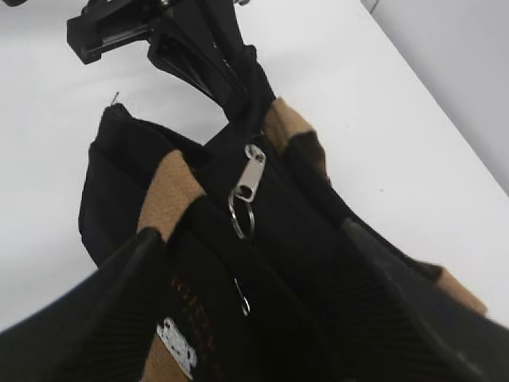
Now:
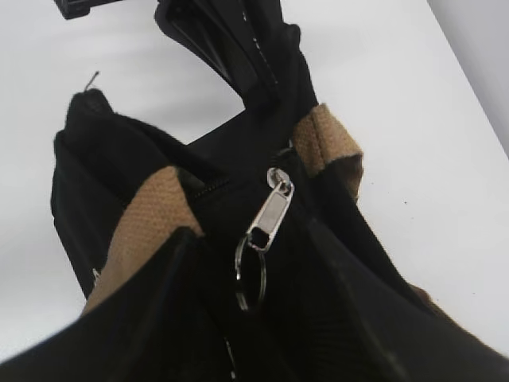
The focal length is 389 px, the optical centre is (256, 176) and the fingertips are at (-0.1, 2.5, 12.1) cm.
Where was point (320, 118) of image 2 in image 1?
[279, 108]
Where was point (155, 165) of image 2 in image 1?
[165, 151]
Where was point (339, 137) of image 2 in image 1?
[295, 119]
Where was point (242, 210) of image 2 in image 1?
[231, 175]
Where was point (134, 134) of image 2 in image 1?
[148, 130]
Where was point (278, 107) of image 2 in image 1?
[250, 108]
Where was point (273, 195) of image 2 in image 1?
[251, 162]
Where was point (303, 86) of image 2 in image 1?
[263, 88]
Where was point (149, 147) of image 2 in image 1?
[160, 139]
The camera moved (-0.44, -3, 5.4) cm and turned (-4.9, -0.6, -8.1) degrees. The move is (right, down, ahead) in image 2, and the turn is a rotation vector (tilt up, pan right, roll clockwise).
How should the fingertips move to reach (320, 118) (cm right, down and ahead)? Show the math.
Same point in image 1: (279, 108)
Lens distortion: small
Without the rotation = (279, 108) rotated by (4.9, 0.6, 8.1) degrees = (295, 77)
Parallax in y = 77 − 118 = -41 px
Pixels from centre = 77 − 176 = -99 px
Depth = (focal length × move down − pixels from centre × move ahead) / parallax = (389 × (-3) − (-99) × 5.4) / (-41) = (-1167 − (-534.6)) / (-41) = -632.4 / (-41) = 15.4 cm
Right of the camera = (x − centre x) × depth / focal length = (320 − 256) × 15.4 / 389 = 2.5 cm
Down from the camera = (y − centre y) × depth / focal length = (118 − 176) × 15.4 / 389 = -2.3 cm
Offset = (right, down, depth) − fingertips = (2.5, -2.3, 15.4) − (-0.1, 2.5, 12.1) = (2.6, -4.8, 3.3) cm
Would closing now pinch that exact spot? no
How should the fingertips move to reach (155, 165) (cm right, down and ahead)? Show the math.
Same point in image 1: (165, 151)
Lens distortion: small
Without the rotation = (165, 151) rotated by (4.9, 0.6, 8.1) degrees = (175, 105)
Parallax in y = 105 − 165 = -60 px
Pixels from centre = 105 − 176 = -71 px
Depth = (focal length × move down − pixels from centre × move ahead) / parallax = (389 × (-3) − (-71) × 5.4) / (-60) = (-1167 − (-383.4)) / (-60) = -783.6 / (-60) = 13.1 cm
Right of the camera = (x − centre x) × depth / focal length = (155 − 256) × 13.1 / 389 = -3.4 cm
Down from the camera = (y − centre y) × depth / focal length = (165 − 176) × 13.1 / 389 = -0.4 cm
Offset = (right, down, depth) − fingertips = (-3.4, -0.4, 13.1) − (-0.1, 2.5, 12.1) = (-3.3, -2.9, 1.0) cm
Would closing now pinch that exact spot? no
